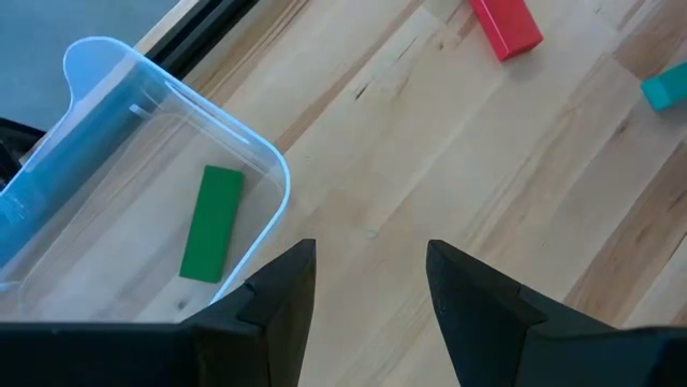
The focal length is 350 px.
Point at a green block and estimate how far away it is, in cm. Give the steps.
Location: (218, 200)
Endpoints: (199, 279), (225, 169)
Size in pixels = sqrt((225 - 199)**2 + (279 - 169)**2) = 113 px
Real size ~ 7.6 cm
Depth = focal length * real size / size in pixels = 350 * 7.6 / 113 = 23.5 cm
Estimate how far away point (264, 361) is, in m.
0.054
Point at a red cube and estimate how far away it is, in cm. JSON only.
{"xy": [505, 15], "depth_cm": 25.8}
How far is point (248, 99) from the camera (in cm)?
26.0
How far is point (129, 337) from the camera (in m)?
0.034
